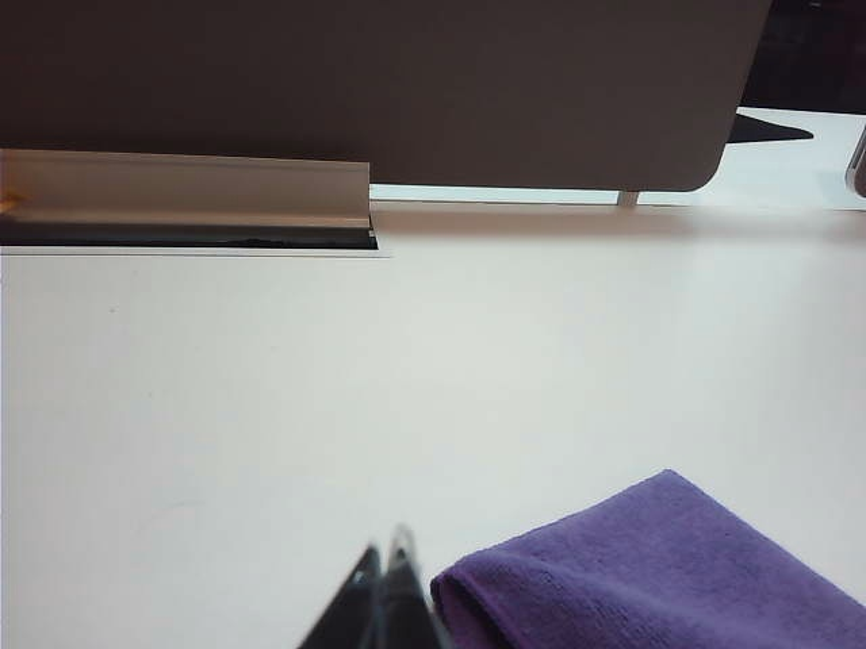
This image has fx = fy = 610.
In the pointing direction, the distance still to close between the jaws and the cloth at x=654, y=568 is 0.113m.
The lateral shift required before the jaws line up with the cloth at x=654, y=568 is 0.096m right.
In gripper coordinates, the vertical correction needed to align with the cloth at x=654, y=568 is 0.134m down.
